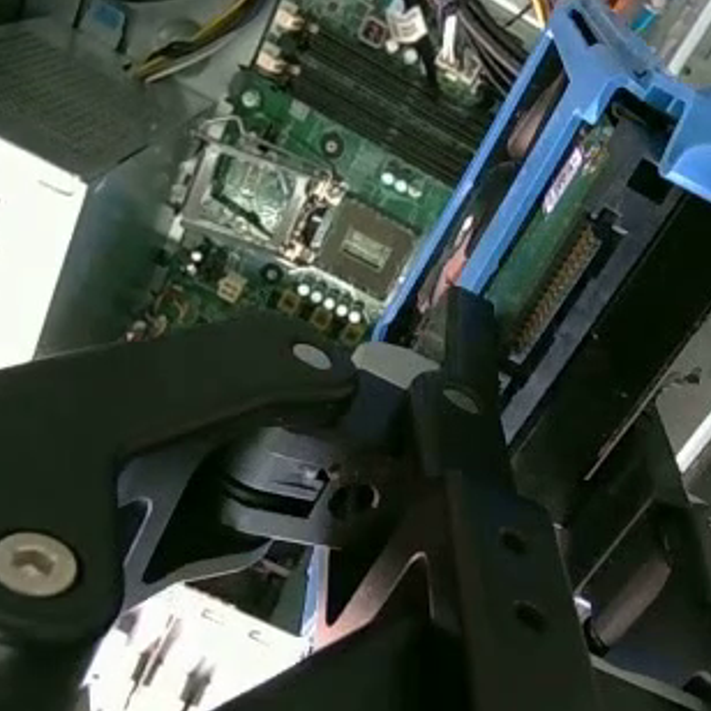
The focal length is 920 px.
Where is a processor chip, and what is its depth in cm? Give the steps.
Pixel: (365, 245)
Endpoints: (346, 281), (383, 214)
Size in the image = √((383 - 346)² + (281 - 214)²) = 77 px
True size ≈ 4.0 cm
Depth = focal length · true size / size in the image = 920 · 4.0 / 77 = 47.8 cm
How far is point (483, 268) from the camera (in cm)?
15.5
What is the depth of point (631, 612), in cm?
12.4
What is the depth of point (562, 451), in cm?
14.2
